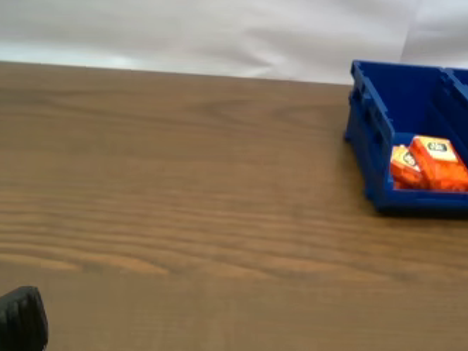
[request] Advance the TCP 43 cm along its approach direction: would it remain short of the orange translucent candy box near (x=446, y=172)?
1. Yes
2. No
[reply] 2.
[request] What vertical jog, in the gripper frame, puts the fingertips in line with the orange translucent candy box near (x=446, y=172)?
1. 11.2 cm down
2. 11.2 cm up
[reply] 1.
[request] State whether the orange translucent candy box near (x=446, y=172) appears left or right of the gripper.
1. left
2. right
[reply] 2.
